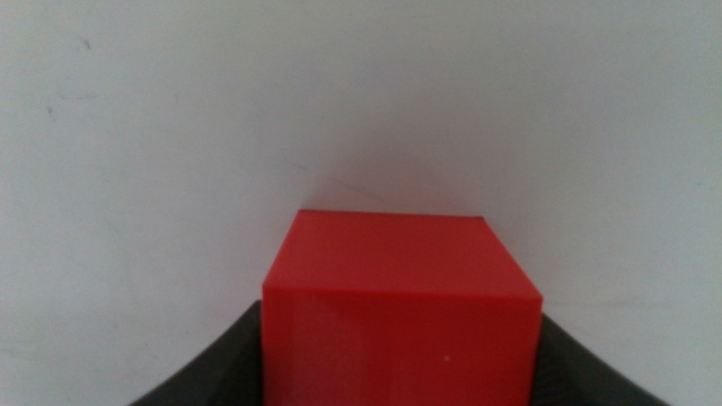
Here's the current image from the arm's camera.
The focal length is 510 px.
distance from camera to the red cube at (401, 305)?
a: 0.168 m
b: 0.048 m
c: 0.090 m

c

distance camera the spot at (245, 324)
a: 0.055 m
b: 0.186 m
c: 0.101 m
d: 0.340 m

c

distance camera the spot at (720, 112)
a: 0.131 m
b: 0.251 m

a

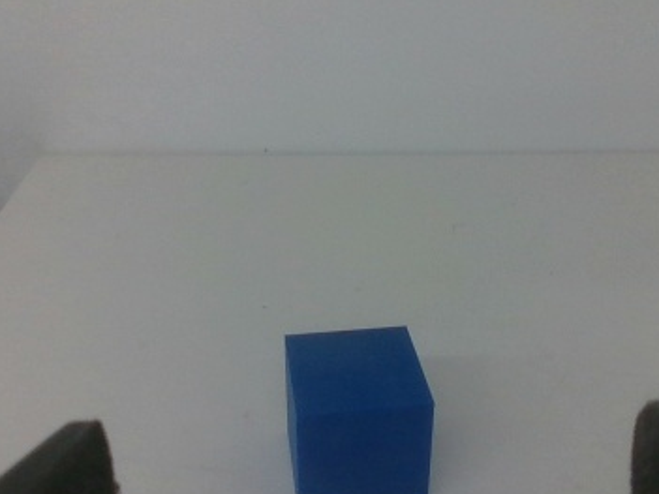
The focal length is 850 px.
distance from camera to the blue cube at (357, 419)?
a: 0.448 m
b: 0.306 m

b

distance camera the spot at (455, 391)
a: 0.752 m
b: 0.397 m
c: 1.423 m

b

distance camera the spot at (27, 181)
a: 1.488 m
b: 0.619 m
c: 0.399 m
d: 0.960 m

b

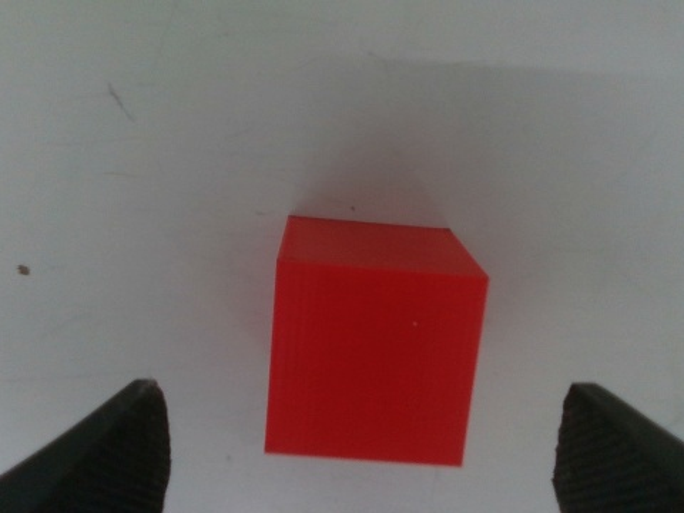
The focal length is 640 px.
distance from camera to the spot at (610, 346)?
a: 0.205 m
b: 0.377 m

a

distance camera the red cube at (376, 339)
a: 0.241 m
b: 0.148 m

b

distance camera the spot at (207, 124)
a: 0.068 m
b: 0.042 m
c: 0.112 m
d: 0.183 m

d

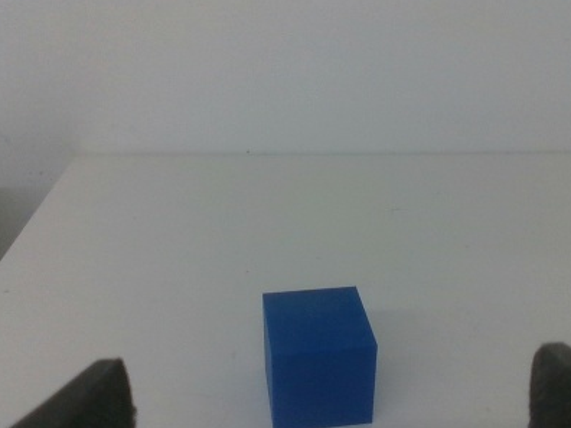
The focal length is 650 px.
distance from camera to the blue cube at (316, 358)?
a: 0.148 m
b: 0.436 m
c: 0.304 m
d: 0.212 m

c

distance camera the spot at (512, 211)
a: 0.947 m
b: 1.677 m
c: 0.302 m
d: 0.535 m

d

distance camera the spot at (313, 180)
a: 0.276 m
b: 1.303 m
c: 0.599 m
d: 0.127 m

c

